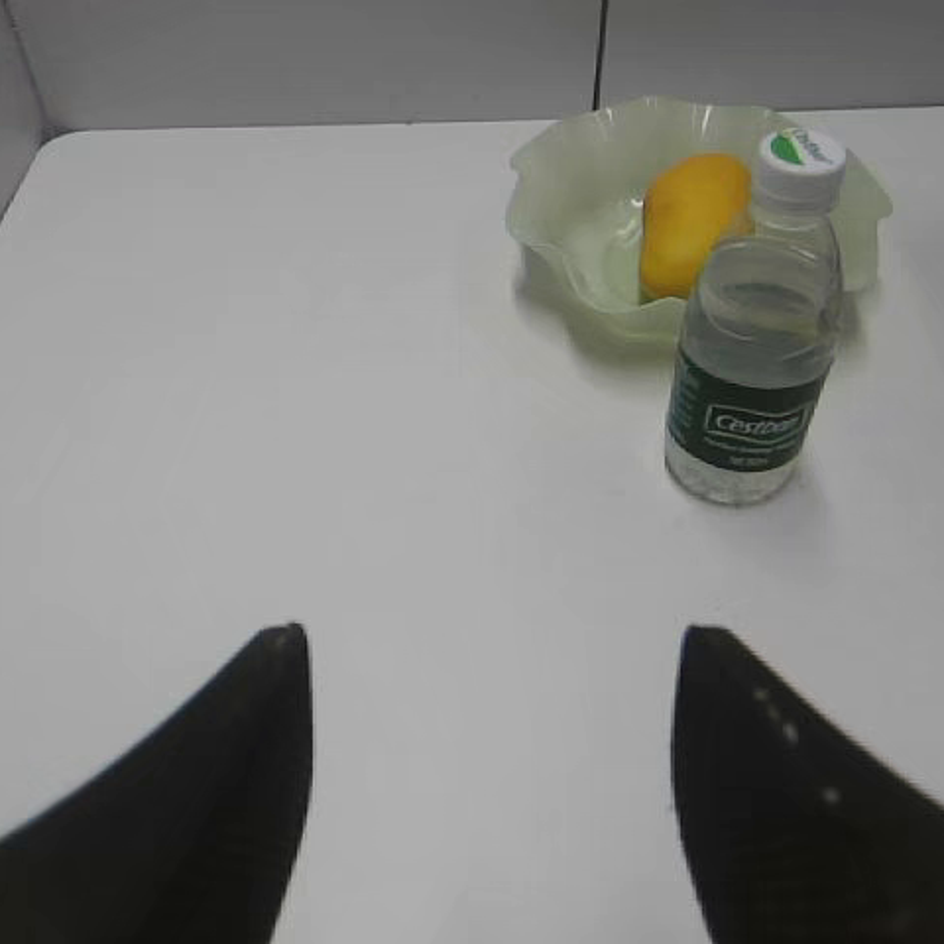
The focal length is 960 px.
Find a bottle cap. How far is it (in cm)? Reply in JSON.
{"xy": [797, 176], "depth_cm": 34.2}
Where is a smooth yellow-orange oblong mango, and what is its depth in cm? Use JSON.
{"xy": [697, 197], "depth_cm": 53.6}
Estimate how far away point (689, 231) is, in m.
0.523
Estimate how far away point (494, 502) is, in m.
0.459
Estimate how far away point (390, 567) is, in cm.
43.4
